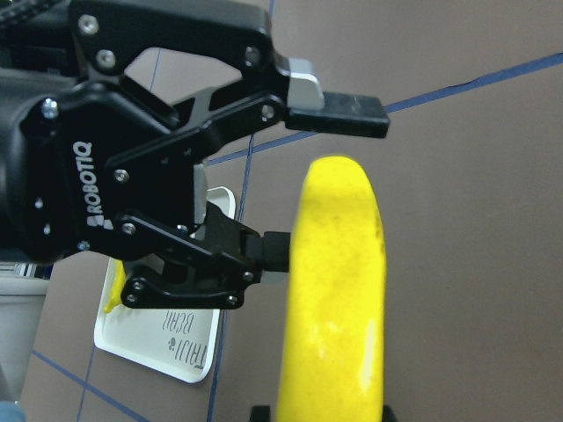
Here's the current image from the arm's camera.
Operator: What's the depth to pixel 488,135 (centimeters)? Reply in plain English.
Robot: Somewhere near 33.9 centimetres.
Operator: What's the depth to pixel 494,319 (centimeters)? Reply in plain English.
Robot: Somewhere near 30.0 centimetres.
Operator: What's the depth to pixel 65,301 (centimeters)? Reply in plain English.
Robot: Somewhere near 96.3 centimetres.
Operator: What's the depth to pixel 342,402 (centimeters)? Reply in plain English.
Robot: Somewhere near 11.5 centimetres.
